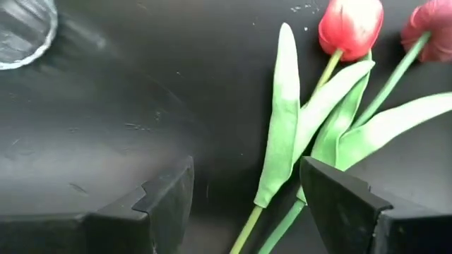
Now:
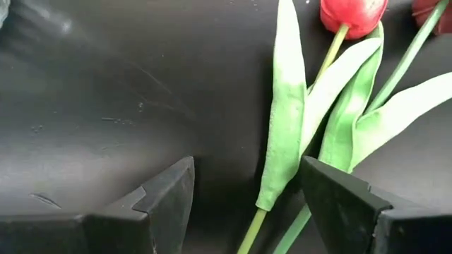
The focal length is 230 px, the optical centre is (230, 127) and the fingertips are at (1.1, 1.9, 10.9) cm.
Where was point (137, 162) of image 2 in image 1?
[152, 161]
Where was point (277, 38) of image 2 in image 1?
[277, 62]
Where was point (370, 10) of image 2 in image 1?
[361, 38]
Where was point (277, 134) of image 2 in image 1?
[274, 143]
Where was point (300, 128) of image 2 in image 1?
[294, 139]
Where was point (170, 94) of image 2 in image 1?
[182, 105]
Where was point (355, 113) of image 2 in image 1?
[340, 130]
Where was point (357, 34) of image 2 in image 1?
[350, 57]
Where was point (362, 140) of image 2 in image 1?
[344, 154]
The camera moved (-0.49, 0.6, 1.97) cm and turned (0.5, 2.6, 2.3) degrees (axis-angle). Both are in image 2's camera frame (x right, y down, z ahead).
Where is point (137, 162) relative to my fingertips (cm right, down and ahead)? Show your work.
Same point in image 1: (152, 161)
Lens distortion: small
Without the rotation = (152, 161) rotated by (-0.5, -2.6, -2.3) degrees = (142, 167)
Parallax in x = 142 - 137 = 5 px, too small to triangulate
Depth ≈ 11.7 cm
Right of the camera = (x - centre x) · depth / focal length = (137 - 230) · 11.7 / 230 = -4.7 cm
Down from the camera = (y - centre y) · depth / focal length = (162 - 127) · 11.7 / 230 = 1.8 cm
Offset = (right, down, depth) - fingertips = (-4.7, 1.8, 11.7) - (1.1, 1.9, 10.9) = (-5.8, -0.1, 0.8) cm
Between the fingers? no
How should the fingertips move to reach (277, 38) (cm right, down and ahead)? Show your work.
Same point in image 1: (277, 62)
Lens distortion: small
Without the rotation = (277, 62) rotated by (-0.5, -2.6, -2.3) degrees = (264, 63)
Parallax in y = 63 - 38 = 25 px
Pixels from centre = 63 - 127 = -64 px
Depth = (focal length · move down - pixels from centre · move ahead) / parallax = (230 · 0.6 - (-64) · 1.97) / 25 = (138 - (-126.08)) / 25 = 264.08 / 25 = 10.6 cm
Right of the camera = (x - centre x) · depth / focal length = (277 - 230) · 10.6 / 230 = 2.2 cm
Down from the camera = (y - centre y) · depth / focal length = (38 - 127) · 10.6 / 230 = -4.1 cm
Offset = (right, down, depth) - fingertips = (2.2, -4.1, 10.6) - (1.1, 1.9, 10.9) = (1.1, -6.0, -0.3) cm
Between the fingers? no
